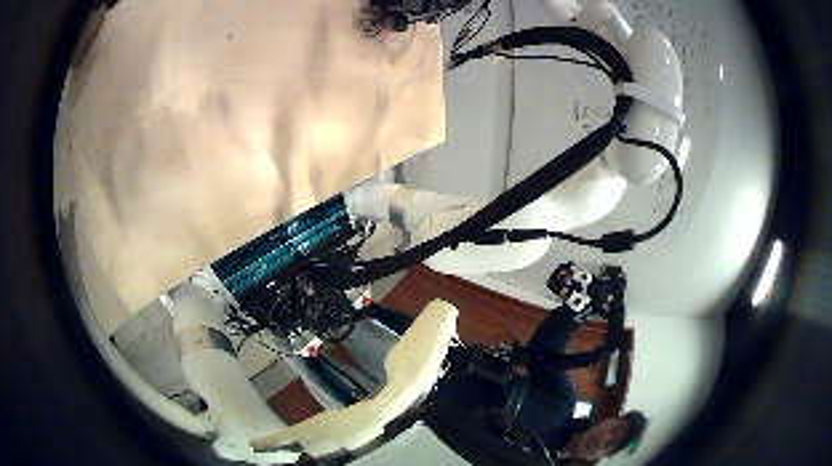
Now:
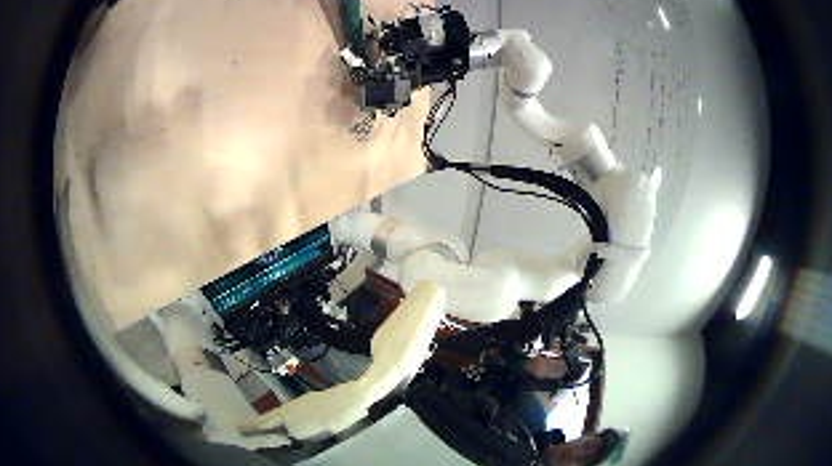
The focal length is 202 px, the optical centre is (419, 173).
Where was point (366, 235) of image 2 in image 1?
[384, 206]
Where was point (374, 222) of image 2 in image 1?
[393, 192]
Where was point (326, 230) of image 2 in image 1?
[343, 203]
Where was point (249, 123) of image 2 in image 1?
[252, 89]
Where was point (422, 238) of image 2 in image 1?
[443, 202]
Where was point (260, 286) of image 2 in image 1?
[275, 263]
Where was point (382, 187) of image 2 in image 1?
[402, 154]
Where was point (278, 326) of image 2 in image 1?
[298, 306]
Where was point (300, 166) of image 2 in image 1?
[309, 132]
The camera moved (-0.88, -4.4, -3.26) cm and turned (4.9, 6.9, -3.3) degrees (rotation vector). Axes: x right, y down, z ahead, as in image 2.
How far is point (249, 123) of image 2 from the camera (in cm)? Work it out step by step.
In image 1: (252, 89)
Lens distortion: too large to triangulate
Depth by eye: about 23.7 cm
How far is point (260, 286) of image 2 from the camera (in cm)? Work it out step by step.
In image 1: (275, 263)
Lens distortion: too large to triangulate
Depth by eye: about 31.5 cm
